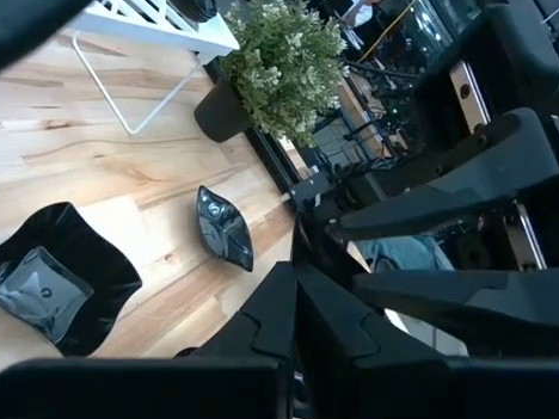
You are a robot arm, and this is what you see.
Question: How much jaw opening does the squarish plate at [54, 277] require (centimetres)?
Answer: 9.0 centimetres

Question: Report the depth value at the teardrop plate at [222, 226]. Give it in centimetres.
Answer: 45.2 centimetres

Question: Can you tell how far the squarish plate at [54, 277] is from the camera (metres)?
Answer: 0.281 metres

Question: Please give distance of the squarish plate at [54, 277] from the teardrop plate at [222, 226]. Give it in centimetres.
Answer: 20.4 centimetres

